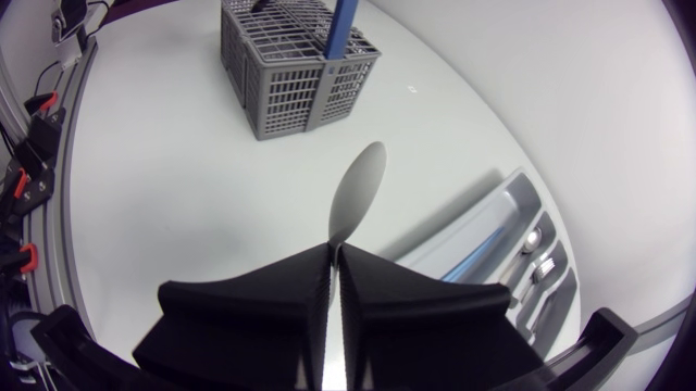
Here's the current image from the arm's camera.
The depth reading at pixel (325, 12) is 29.5 cm.
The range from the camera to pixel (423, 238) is 29.4 cm.
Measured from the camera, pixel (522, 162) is 48.3 cm away.
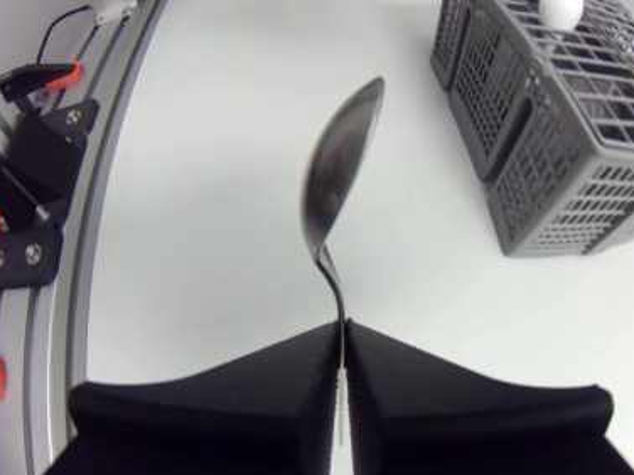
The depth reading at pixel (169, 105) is 31.4 cm.
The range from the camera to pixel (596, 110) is 13.8 cm.
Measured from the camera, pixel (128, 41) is 32.1 cm away.
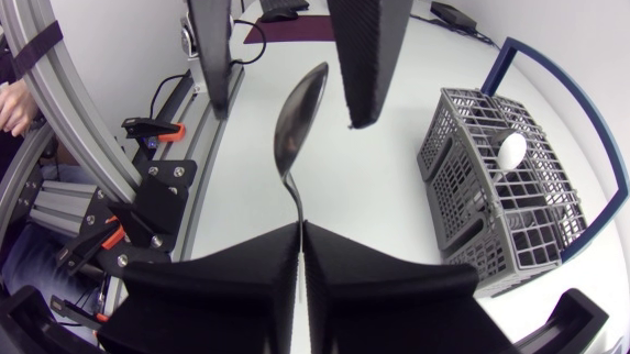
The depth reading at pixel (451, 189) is 23.8 cm.
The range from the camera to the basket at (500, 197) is 15.9 cm.
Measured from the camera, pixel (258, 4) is 86.0 cm away.
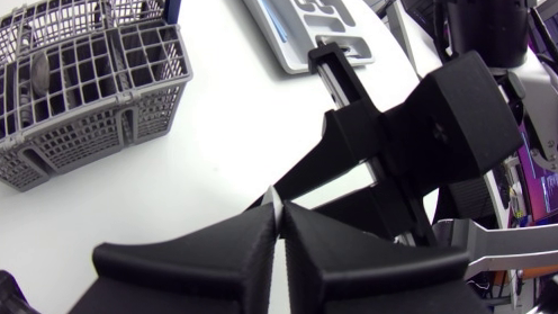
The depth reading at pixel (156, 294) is 3.7 cm.
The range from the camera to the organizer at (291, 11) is 43.3 cm.
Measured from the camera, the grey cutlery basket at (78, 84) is 14.1 cm away.
